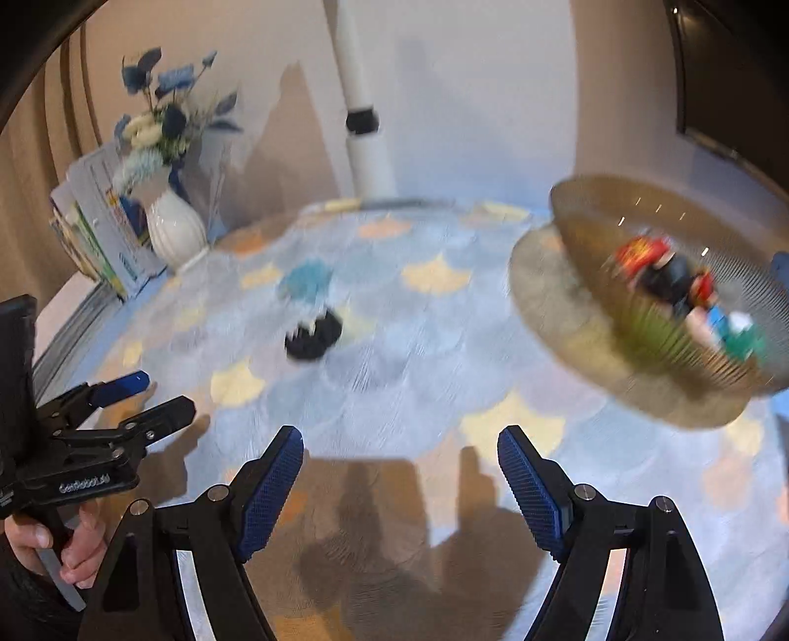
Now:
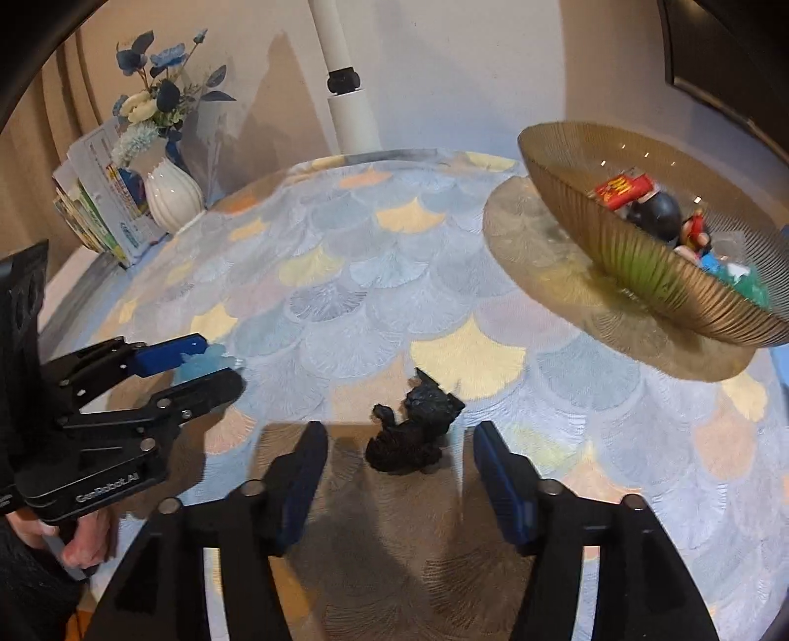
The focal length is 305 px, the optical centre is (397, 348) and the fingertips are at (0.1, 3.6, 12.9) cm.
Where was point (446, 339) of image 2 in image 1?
[491, 413]
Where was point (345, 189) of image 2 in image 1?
[365, 239]
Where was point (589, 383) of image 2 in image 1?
[617, 446]
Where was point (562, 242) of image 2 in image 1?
[584, 303]
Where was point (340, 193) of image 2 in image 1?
[361, 244]
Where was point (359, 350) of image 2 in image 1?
[410, 423]
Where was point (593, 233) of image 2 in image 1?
[617, 298]
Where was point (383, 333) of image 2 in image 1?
[432, 407]
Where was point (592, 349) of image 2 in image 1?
[617, 415]
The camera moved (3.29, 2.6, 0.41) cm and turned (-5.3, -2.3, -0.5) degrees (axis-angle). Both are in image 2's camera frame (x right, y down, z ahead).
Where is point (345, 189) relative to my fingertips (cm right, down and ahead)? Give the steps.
In image 1: (365, 239)
Lens distortion: too large to triangulate
Depth ≈ 27.2 cm
Right of the camera ≈ -5.2 cm
Down from the camera ≈ -16.0 cm
Offset = (right, down, depth) - fingertips = (-5.2, -16.0, 27.2) - (0.1, 3.6, 12.9) = (-5.3, -19.6, 14.3) cm
Between the fingers? no
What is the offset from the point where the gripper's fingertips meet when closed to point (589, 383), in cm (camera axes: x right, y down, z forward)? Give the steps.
In image 1: (617, 446)
Lens distortion: too large to triangulate
Depth ≈ 12.4 cm
Right of the camera ≈ 9.1 cm
Down from the camera ≈ 1.6 cm
Offset = (right, down, depth) - fingertips = (9.1, 1.6, 12.4) - (0.1, 3.6, 12.9) = (9.0, -2.0, -0.5) cm
Between the fingers? no
